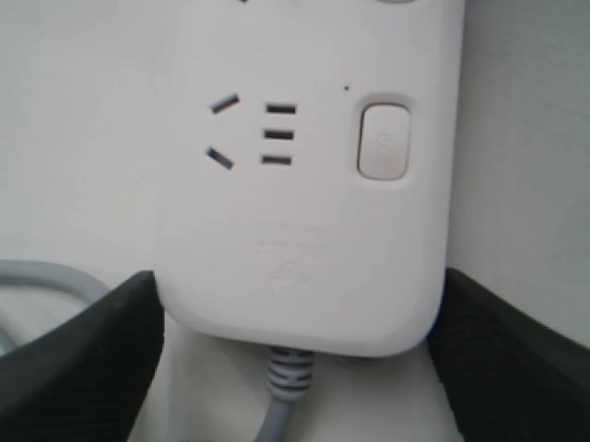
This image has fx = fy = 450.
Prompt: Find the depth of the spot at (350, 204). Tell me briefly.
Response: The spot at (350, 204) lies at roughly 0.101 meters from the camera.

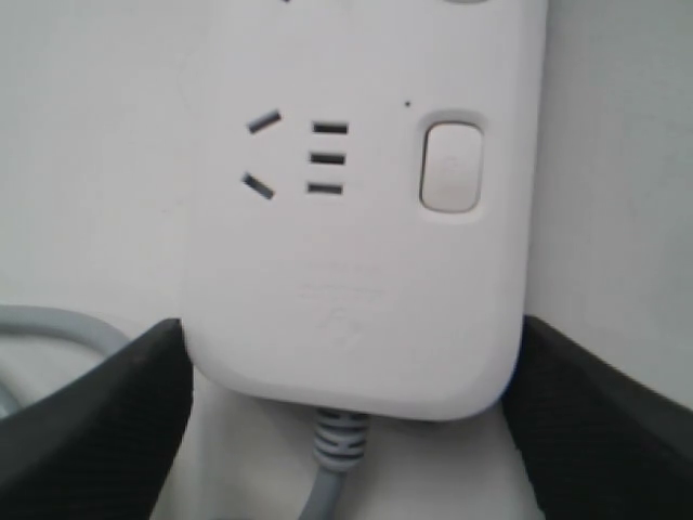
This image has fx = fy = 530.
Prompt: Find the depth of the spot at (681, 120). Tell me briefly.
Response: The spot at (681, 120) lies at roughly 0.121 meters from the camera.

